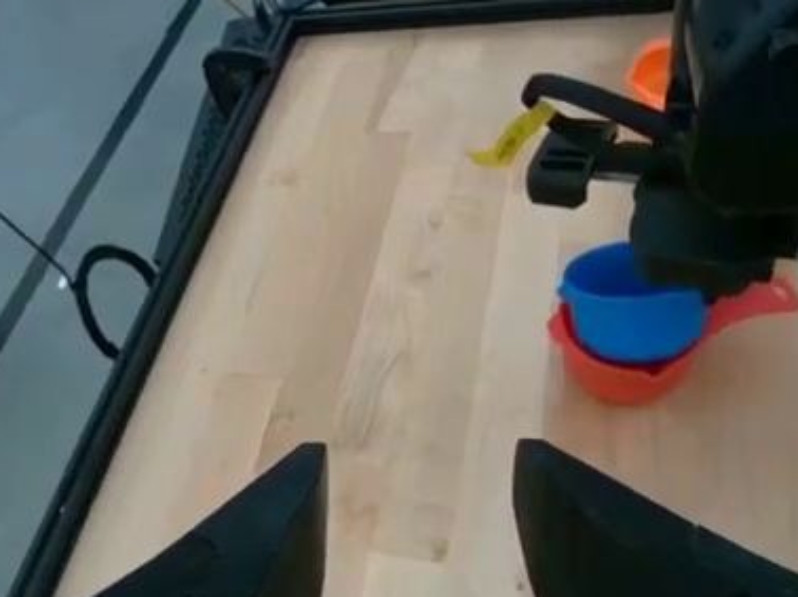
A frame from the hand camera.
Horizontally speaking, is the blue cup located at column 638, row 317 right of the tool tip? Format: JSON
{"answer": true}
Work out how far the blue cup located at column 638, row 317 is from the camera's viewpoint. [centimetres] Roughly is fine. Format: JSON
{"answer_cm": 37}
